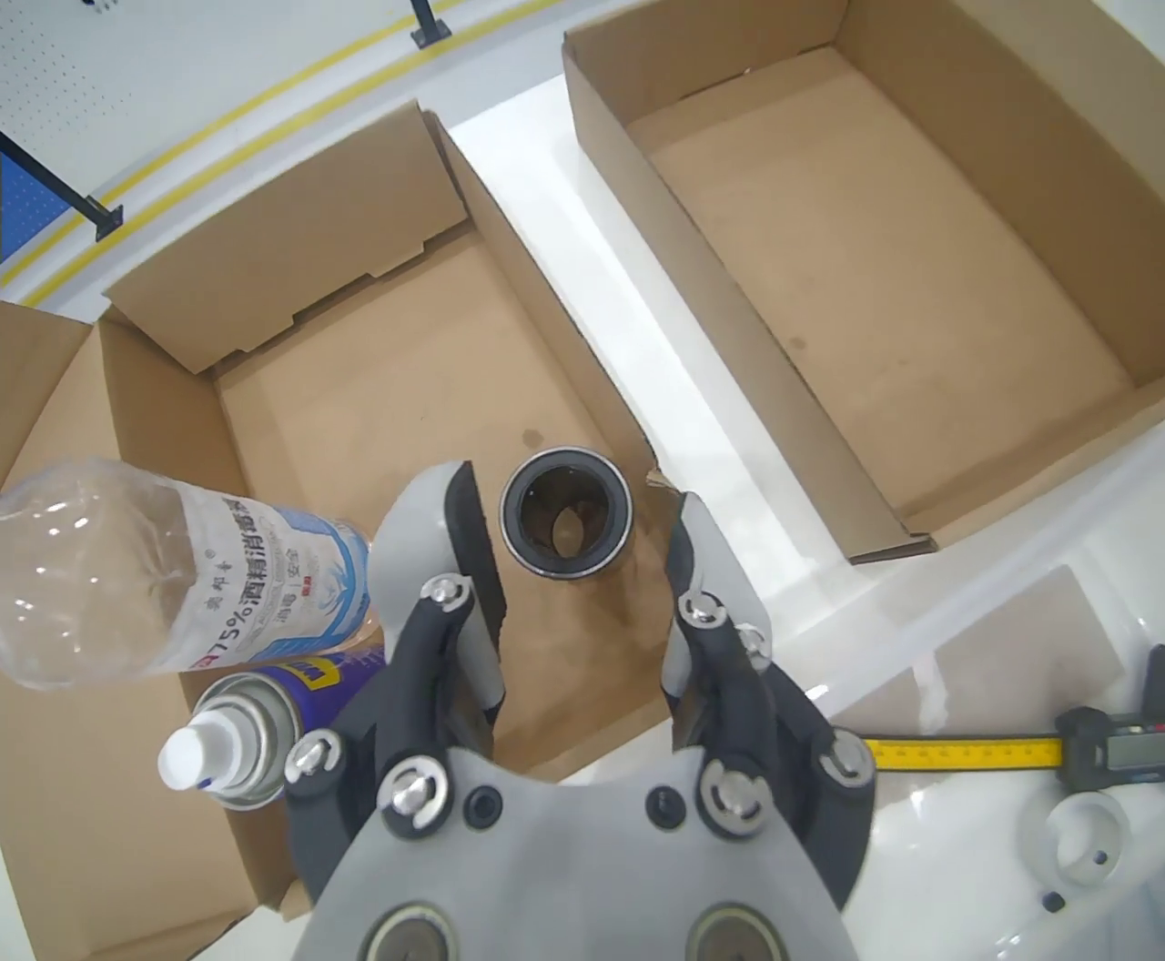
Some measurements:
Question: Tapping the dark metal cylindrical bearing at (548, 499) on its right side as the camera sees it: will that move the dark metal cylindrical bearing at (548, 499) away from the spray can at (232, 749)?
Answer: no

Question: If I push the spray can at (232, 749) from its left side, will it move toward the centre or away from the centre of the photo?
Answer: toward the centre

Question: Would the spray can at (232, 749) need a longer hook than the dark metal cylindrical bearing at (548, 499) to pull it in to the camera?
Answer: no

